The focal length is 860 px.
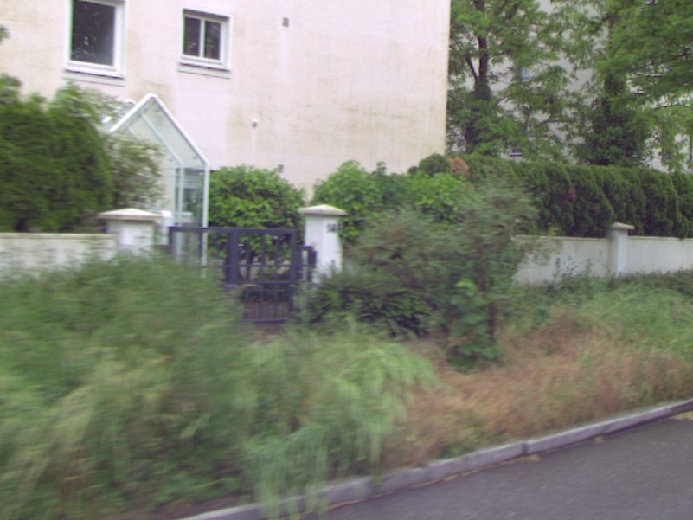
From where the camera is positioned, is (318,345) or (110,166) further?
(110,166)

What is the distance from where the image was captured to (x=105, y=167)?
9.28 meters

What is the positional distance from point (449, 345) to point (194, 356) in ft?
9.18

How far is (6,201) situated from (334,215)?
410cm

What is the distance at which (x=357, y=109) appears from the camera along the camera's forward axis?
55.8ft

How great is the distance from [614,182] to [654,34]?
14.8 feet

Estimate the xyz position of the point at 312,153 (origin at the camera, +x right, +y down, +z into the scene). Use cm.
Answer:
(-66, -198, 1645)

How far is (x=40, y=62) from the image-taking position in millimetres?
13397

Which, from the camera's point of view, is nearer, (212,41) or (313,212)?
(313,212)

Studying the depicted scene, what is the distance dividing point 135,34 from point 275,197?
365 centimetres

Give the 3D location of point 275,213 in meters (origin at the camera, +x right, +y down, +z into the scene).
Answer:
(-1.13, -0.71, 13.55)

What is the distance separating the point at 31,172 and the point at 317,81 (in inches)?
344

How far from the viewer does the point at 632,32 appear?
12.5m

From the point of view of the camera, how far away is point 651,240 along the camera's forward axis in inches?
679

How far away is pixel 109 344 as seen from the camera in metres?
5.31

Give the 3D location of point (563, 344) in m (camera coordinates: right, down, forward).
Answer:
(1.98, 0.74, 7.89)

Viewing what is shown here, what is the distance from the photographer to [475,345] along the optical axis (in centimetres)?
698

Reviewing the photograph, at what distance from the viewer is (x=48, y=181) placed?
8.61 m

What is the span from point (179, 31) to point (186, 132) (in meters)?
3.54

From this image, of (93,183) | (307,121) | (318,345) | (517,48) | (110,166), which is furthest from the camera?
(517,48)

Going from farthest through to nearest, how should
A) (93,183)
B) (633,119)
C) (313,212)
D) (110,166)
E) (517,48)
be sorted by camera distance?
(517,48), (633,119), (313,212), (110,166), (93,183)

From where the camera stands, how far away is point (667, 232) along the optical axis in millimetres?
17747

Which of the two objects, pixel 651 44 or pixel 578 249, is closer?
pixel 651 44
